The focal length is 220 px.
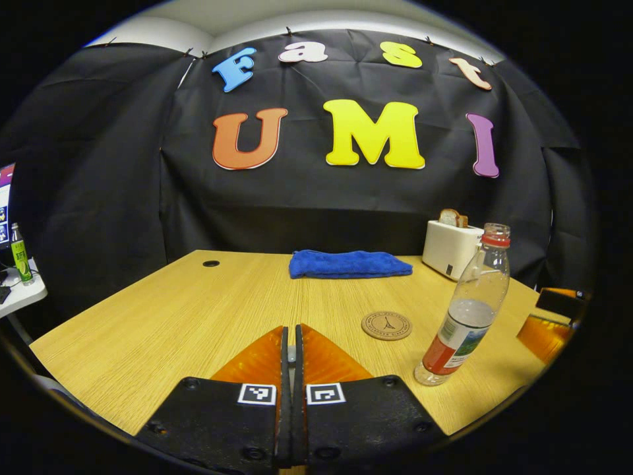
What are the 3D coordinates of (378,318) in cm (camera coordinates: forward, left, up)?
(33.8, -11.4, -16.2)

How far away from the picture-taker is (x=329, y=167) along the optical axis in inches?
27.33

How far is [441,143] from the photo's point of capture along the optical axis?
61.1 centimetres

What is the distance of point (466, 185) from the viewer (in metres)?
0.627

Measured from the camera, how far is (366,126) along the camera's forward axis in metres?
0.648

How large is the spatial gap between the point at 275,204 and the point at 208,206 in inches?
11.21

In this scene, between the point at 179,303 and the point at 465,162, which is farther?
the point at 465,162

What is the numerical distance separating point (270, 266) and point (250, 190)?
1.095ft

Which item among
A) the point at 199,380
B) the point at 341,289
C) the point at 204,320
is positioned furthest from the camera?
the point at 341,289

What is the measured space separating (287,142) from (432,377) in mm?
827

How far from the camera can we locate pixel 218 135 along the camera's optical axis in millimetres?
728

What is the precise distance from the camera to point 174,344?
219 millimetres

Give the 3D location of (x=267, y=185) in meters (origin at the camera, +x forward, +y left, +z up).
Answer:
(0.726, 0.174, 0.216)

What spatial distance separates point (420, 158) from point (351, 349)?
27.60 inches

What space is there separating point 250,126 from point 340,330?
0.854 meters

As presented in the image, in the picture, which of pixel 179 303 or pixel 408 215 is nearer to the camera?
pixel 179 303

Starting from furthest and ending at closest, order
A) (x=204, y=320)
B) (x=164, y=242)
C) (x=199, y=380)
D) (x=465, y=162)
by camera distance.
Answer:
(x=164, y=242), (x=465, y=162), (x=204, y=320), (x=199, y=380)

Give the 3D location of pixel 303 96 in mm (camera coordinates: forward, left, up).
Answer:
(676, 33, 649)

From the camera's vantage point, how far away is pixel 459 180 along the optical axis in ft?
2.059

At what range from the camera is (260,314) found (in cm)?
34.9

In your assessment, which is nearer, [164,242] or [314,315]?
[314,315]

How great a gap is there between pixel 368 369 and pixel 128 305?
1.472 ft

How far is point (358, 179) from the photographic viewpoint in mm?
685
